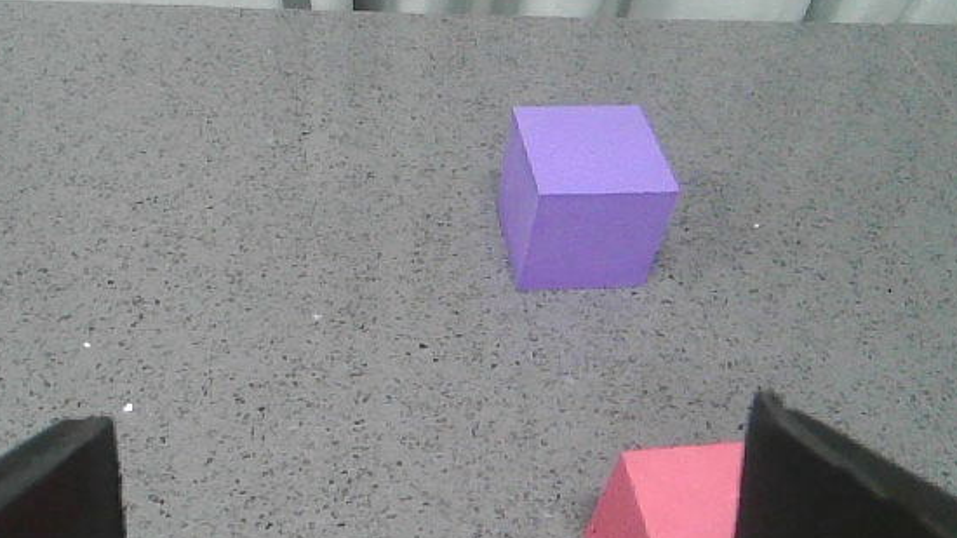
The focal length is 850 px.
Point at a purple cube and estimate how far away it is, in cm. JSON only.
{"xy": [588, 192], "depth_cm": 35.2}
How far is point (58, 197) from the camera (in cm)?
41.7
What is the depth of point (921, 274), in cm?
41.9
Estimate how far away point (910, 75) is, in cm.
54.4
